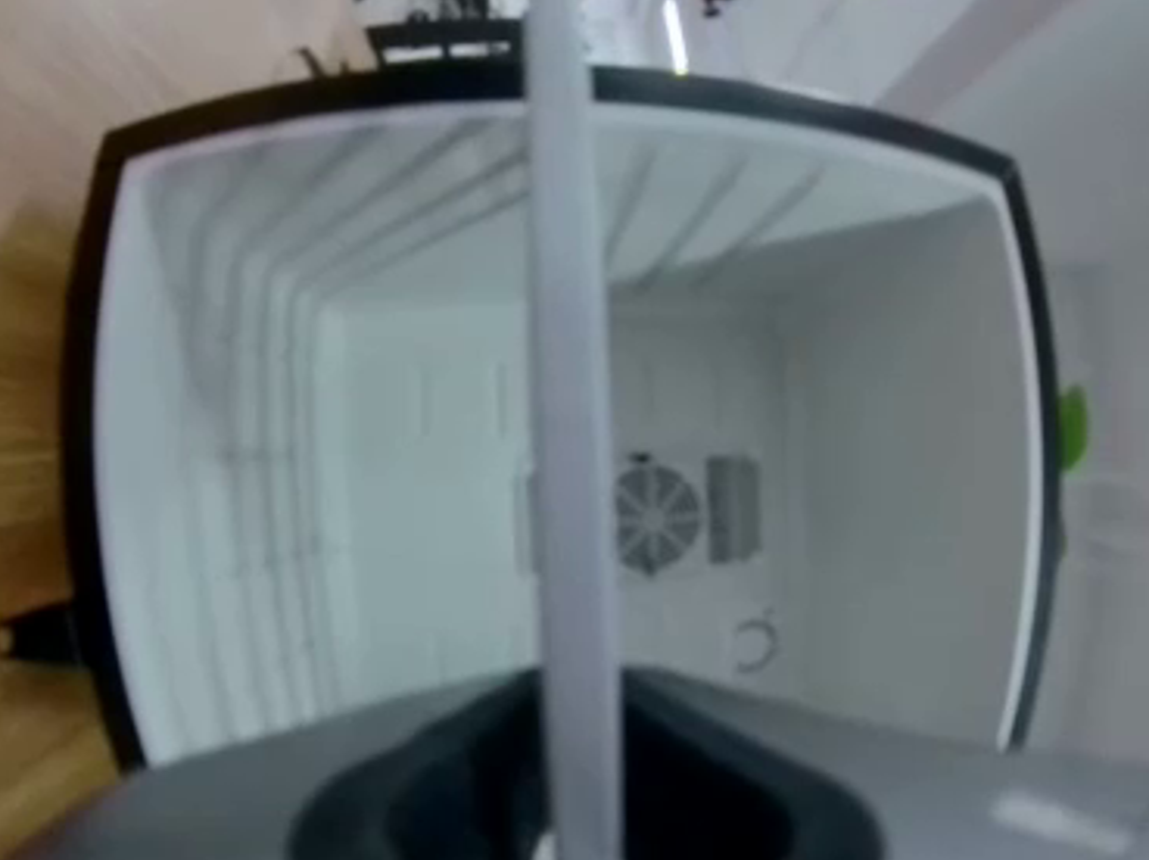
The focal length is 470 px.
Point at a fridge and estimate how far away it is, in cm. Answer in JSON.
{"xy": [188, 453], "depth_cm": 17.9}
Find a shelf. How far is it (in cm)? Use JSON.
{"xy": [568, 359], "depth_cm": 7.4}
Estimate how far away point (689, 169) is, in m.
0.19
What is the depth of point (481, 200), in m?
0.20
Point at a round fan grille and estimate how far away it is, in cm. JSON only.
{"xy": [658, 512], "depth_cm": 35.3}
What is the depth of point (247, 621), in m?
0.21
